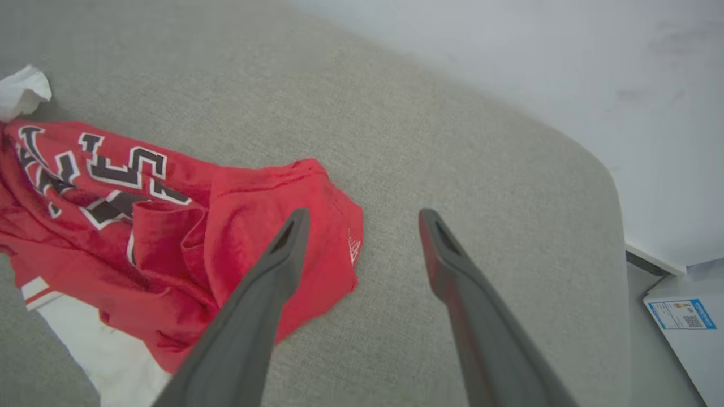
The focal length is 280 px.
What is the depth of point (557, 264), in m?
0.269
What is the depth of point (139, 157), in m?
0.183
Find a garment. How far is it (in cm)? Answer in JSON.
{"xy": [144, 225], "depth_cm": 14.3}
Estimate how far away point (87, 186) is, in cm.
15.1
